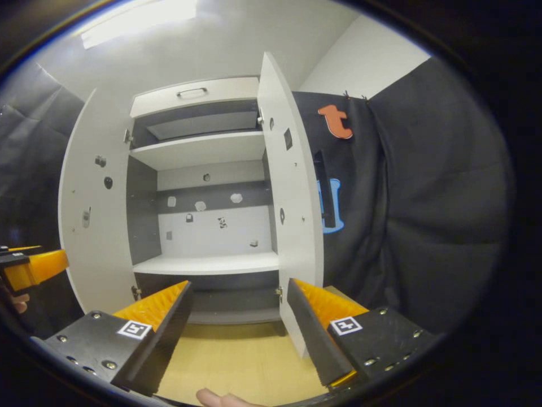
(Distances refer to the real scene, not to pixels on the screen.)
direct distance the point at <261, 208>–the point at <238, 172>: 16.9 cm.
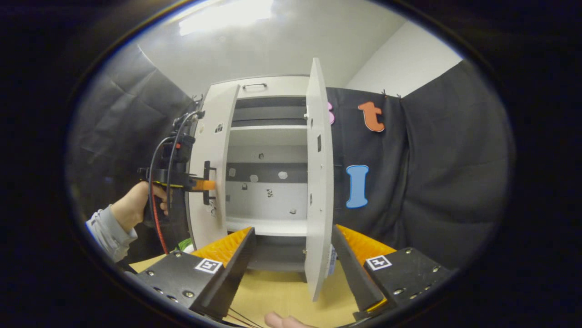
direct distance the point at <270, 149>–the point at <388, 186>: 71.8 cm.
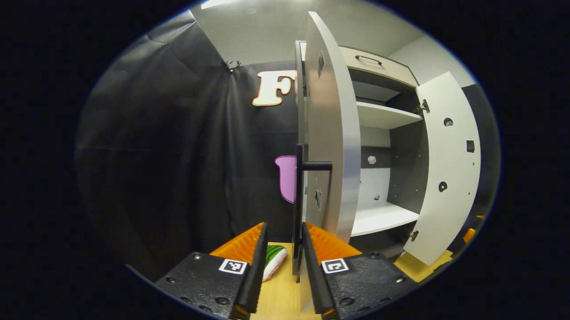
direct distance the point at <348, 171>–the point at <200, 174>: 59.9 cm.
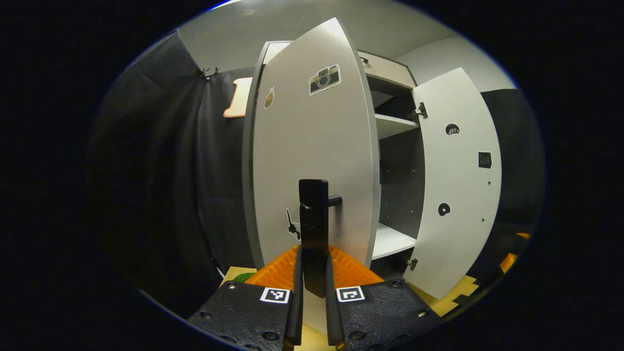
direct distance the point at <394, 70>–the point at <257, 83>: 44.3 cm.
